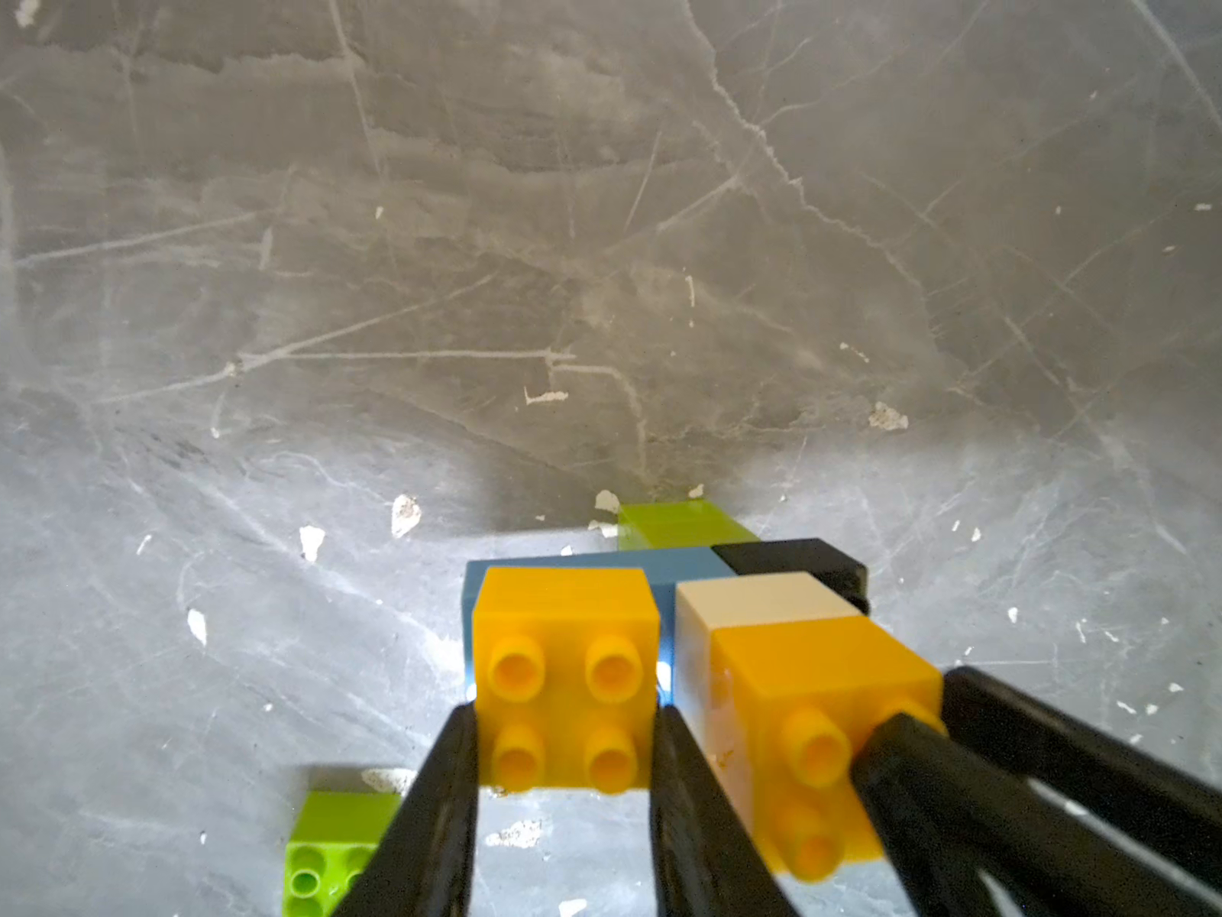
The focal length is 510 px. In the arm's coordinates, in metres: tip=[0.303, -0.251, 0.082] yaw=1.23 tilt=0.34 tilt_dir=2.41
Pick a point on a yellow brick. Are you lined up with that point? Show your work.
Yellow brick: pixel (563, 625)
Spot straight below the gripper: (555, 735)
Gap right in the image: about 0.001 m
Gap up in the image: about 0.024 m
Image right, in the arm's axes = (cos(yaw), sin(yaw)) = (cos(1.23), sin(1.23)) = (0.334, 0.942)
Image up, in the arm's axes = (-sin(yaw), cos(yaw)) = (-0.942, 0.334)
Move = gap right * image right + gap up * image up = 0.001 * (0.334, 0.942) + 0.024 * (-0.942, 0.334) = (-0.022, 0.009) m
Goal = tip + move = (0.303, -0.251) + (-0.022, 0.009) = (0.281, -0.242) m
Distance to move = sqrt((-0.022)^2 + 0.009^2) = 0.024 m
Lined up (within 0.02 m)? 0.024 >= 0.02, so no
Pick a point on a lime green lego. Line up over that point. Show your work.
Lime green lego: pixel (344, 819)
Spot straight below the gripper: (555, 735)
Gap right in the image: about -0.060 m
Gap up in the image: about -0.073 m
Image right, in the arm's axes = (cos(yaw), sin(yaw)) = (cos(1.23), sin(1.23)) = (0.334, 0.942)
Image up, in the arm's axes = (-sin(yaw), cos(yaw)) = (-0.942, 0.334)
Move = gap right * image right + gap up * image up = -0.060 * (0.334, 0.942) + (-0.073) * (-0.942, 0.334) = (0.049, -0.081) m
Goal = tip + move = (0.303, -0.251) + (0.049, -0.081) = (0.352, -0.332) m
Distance to move = sqrt(0.049^2 + (-0.081)^2) = 0.095 m
Lined up before moving (within 0.02 m)? 0.095 >= 0.02, so no
